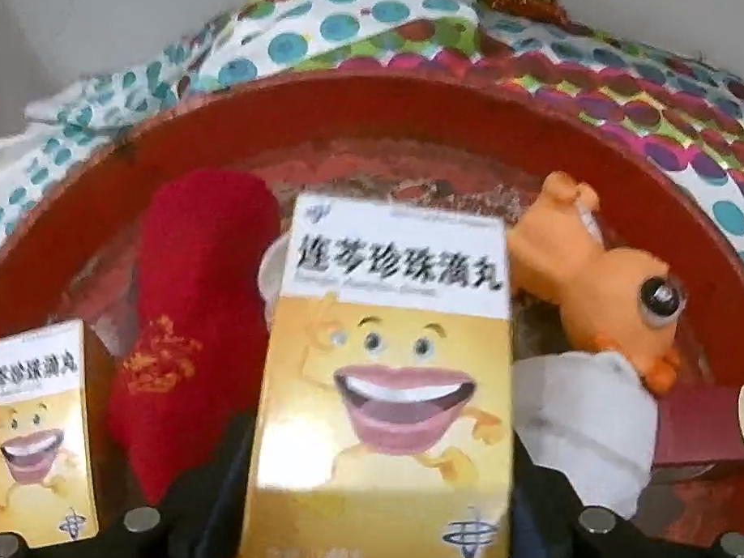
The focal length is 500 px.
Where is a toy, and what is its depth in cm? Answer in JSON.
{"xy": [617, 298], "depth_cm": 14.3}
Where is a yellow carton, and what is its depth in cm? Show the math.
Pixel: (383, 433)
Endpoints: (262, 386), (509, 409)
Size in pixels = sqrt((509 - 262)^2 + (409 - 386)^2) = 248 px
True size ≈ 4.6 cm
Distance from the camera = focal length * true size / size in pixels = 500 * 4.6 / 248 = 9.3 cm
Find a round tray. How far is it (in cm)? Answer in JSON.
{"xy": [302, 130], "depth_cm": 23.0}
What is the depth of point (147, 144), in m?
0.199
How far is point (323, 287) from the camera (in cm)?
9.8
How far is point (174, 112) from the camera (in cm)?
20.1
